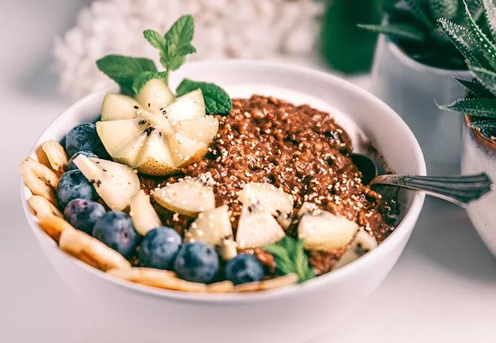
[INFO] the white planter pot at (420, 103) depth estimate: 17.7 inches
[INFO] range the white ceramic bowl at (267, 305) to the metal spoon at (427, 184): 3.5 inches
[INFO] the sliced banana at (91, 250) span: 1.1 inches
[INFO] closer: the pear slice at (110, 180) or the white ceramic bowl: The white ceramic bowl
[INFO] the white ceramic bowl measured width: 5.2 inches
